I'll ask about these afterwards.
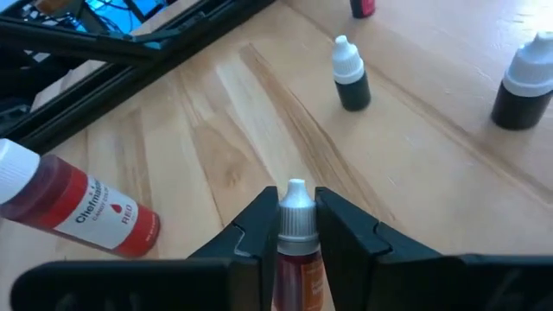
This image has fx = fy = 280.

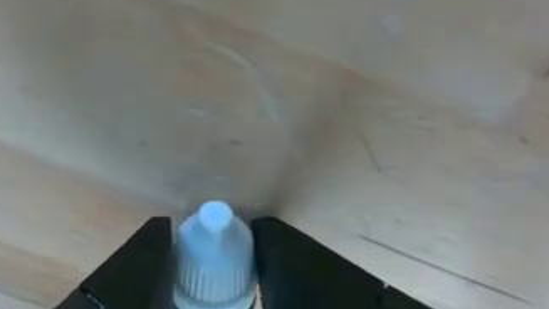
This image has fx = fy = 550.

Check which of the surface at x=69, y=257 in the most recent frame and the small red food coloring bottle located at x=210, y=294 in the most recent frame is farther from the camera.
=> Of the surface at x=69, y=257 in the most recent frame and the small red food coloring bottle located at x=210, y=294 in the most recent frame, the more remote from the camera is the surface at x=69, y=257 in the most recent frame.
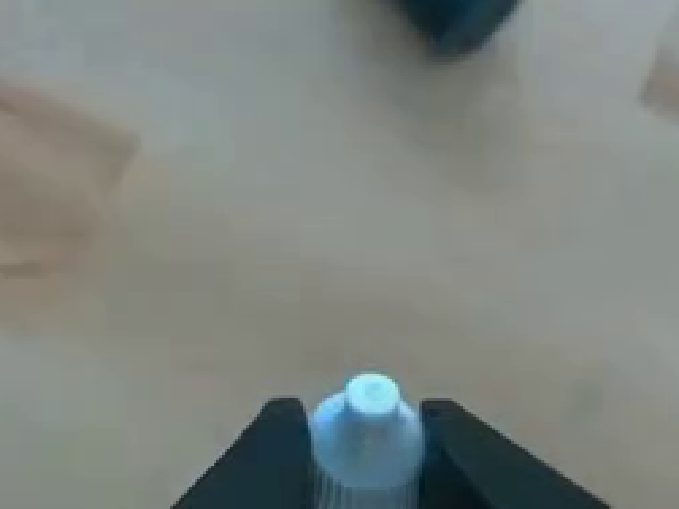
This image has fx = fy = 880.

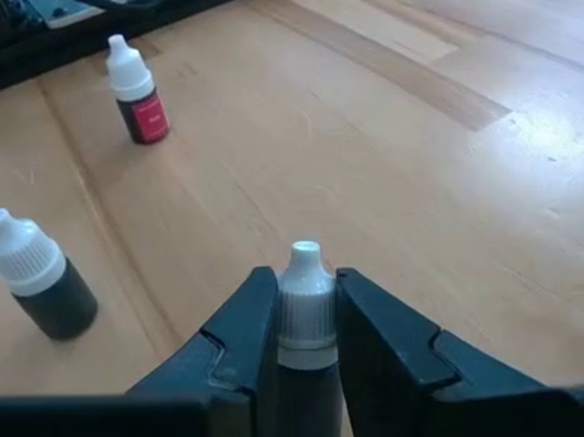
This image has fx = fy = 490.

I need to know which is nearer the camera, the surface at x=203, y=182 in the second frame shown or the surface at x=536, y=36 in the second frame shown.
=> Checking the surface at x=203, y=182 in the second frame shown against the surface at x=536, y=36 in the second frame shown, the one with less depth is the surface at x=536, y=36 in the second frame shown.
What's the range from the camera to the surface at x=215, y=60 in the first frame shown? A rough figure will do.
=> The surface at x=215, y=60 in the first frame shown has a depth from the camera of 0.29 metres.
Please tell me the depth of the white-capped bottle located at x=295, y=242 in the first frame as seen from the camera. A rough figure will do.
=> The camera's distance to the white-capped bottle located at x=295, y=242 in the first frame comes out to 0.10 metres.
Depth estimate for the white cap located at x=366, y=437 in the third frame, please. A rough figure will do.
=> The range from the camera to the white cap located at x=366, y=437 in the third frame is 0.10 metres.
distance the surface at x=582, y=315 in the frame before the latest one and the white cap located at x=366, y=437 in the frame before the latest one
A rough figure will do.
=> Going straight from the surface at x=582, y=315 in the frame before the latest one to the white cap located at x=366, y=437 in the frame before the latest one covers 0.07 metres.
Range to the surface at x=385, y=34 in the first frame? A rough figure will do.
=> The z-distance from the camera to the surface at x=385, y=34 in the first frame is 0.21 metres.
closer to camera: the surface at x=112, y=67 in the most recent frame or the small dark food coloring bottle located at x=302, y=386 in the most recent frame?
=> Weighing the surface at x=112, y=67 in the most recent frame against the small dark food coloring bottle located at x=302, y=386 in the most recent frame for camera distance, the nearer is the small dark food coloring bottle located at x=302, y=386 in the most recent frame.
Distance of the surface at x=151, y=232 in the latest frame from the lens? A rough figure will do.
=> Relative to the camera, the surface at x=151, y=232 in the latest frame sits at a depth of 0.18 metres.
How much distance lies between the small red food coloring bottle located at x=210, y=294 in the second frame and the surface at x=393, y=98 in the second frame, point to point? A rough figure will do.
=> The estimated distance from the surface at x=393, y=98 in the second frame to the small red food coloring bottle located at x=210, y=294 in the second frame is 0.05 metres.
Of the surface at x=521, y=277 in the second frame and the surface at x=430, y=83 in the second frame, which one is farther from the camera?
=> For the surface at x=430, y=83 in the second frame versus the surface at x=521, y=277 in the second frame, the deeper object is the surface at x=521, y=277 in the second frame.
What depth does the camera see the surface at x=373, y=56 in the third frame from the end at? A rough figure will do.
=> The estimated depth of the surface at x=373, y=56 in the third frame from the end from the camera is 0.08 metres.
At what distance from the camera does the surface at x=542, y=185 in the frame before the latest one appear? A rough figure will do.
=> The range from the camera to the surface at x=542, y=185 in the frame before the latest one is 0.17 metres.
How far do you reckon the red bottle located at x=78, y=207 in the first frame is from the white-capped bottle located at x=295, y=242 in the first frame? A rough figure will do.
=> A straight line from the red bottle located at x=78, y=207 in the first frame to the white-capped bottle located at x=295, y=242 in the first frame would be 0.11 metres long.
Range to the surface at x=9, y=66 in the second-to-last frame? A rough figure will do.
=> From where the picture was taken, the surface at x=9, y=66 in the second-to-last frame is about 0.18 metres away.
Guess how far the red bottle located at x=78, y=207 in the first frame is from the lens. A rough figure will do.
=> The picture puts the red bottle located at x=78, y=207 in the first frame at a depth of 0.14 metres.
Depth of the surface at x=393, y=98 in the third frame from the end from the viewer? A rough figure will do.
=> The z-distance from the camera to the surface at x=393, y=98 in the third frame from the end is 0.08 metres.
